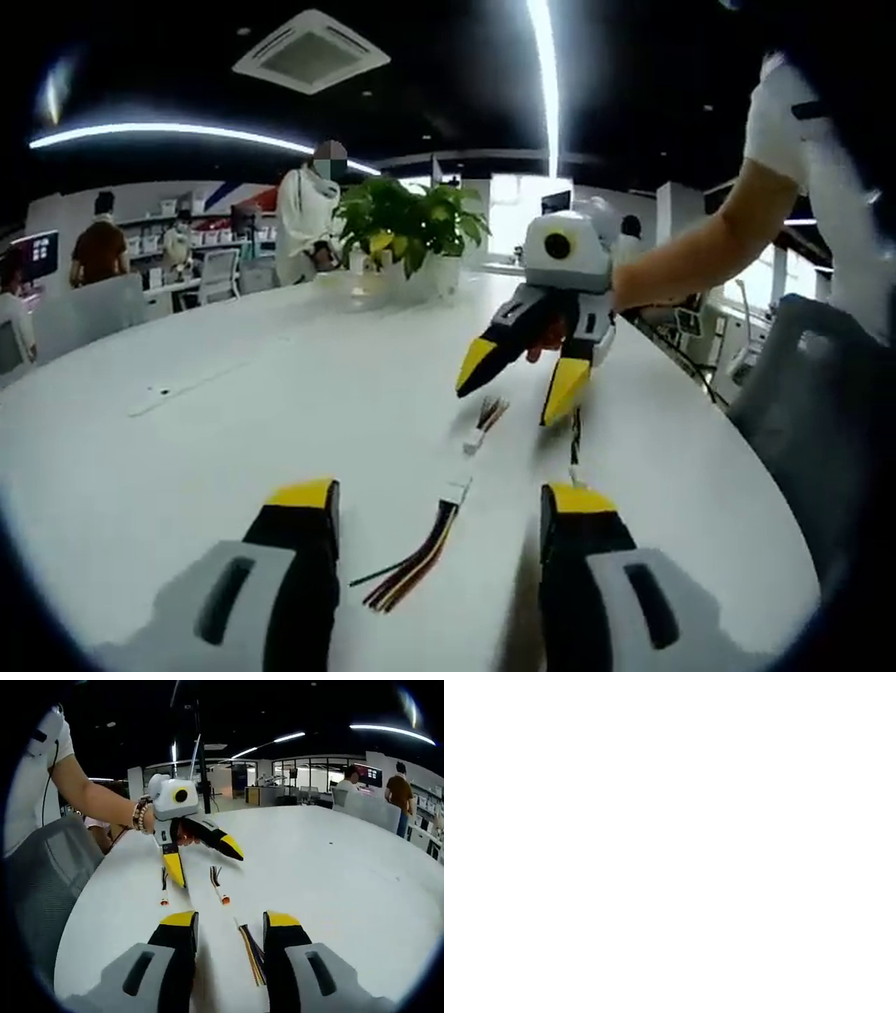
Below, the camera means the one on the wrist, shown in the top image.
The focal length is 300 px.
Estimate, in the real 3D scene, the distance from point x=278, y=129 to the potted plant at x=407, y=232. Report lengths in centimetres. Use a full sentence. The straight-line distance between point x=278, y=129 and the potted plant at x=407, y=232 is 426.6 centimetres.
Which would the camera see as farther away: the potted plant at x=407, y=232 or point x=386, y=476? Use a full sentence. Checking the potted plant at x=407, y=232 against point x=386, y=476, the farther from the camera turns out to be the potted plant at x=407, y=232.
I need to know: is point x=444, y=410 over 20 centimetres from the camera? Yes.
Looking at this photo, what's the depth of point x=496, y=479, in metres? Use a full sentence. Along the camera's viewing axis, point x=496, y=479 is 0.163 metres out.
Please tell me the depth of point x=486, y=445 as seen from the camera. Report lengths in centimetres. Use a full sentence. Along the camera's viewing axis, point x=486, y=445 is 19.7 centimetres out.
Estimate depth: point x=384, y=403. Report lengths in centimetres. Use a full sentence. The z-distance from the camera to point x=384, y=403 is 24.9 centimetres.
